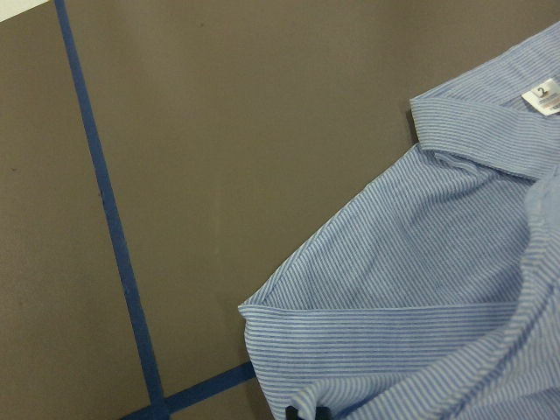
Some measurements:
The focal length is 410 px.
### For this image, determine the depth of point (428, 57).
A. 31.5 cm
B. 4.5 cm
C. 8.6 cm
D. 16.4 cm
A. 31.5 cm

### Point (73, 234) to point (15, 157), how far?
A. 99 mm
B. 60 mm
A. 99 mm

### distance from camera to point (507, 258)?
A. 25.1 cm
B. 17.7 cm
A. 25.1 cm

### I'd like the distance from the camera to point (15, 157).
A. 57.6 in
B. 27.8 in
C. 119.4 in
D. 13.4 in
D. 13.4 in

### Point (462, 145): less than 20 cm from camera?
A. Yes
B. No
B. No

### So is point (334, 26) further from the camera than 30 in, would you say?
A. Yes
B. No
B. No

